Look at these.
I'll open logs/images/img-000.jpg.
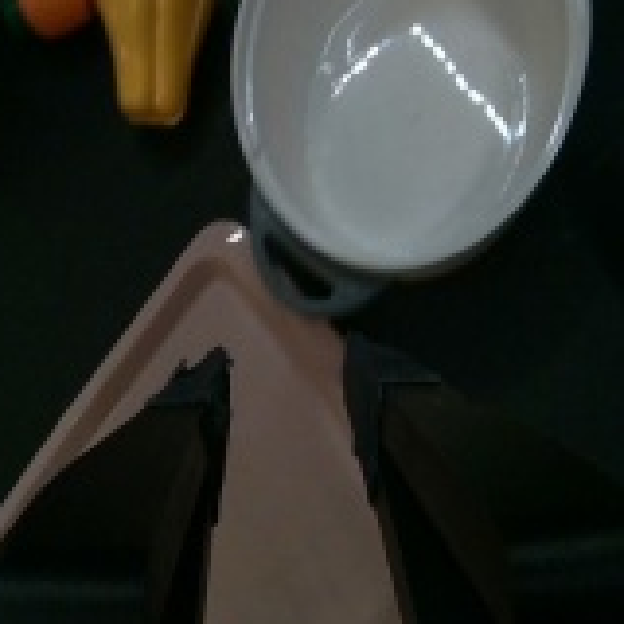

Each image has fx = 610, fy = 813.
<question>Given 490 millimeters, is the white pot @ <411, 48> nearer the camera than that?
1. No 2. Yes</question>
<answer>2</answer>
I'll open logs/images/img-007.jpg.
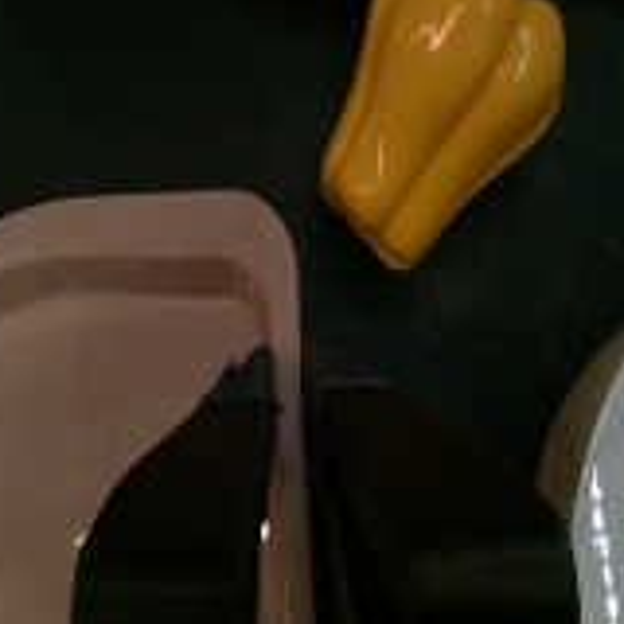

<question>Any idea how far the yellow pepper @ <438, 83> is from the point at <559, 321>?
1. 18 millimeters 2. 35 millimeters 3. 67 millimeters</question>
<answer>3</answer>
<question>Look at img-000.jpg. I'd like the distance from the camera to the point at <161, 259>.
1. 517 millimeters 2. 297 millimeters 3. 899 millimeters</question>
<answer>2</answer>
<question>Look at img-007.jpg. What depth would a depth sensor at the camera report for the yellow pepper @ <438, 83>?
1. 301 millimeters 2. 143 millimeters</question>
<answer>2</answer>
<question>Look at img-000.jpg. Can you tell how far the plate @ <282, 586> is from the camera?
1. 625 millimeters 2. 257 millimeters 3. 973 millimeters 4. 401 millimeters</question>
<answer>2</answer>
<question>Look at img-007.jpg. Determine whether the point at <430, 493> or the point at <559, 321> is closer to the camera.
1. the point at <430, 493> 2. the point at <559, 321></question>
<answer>1</answer>
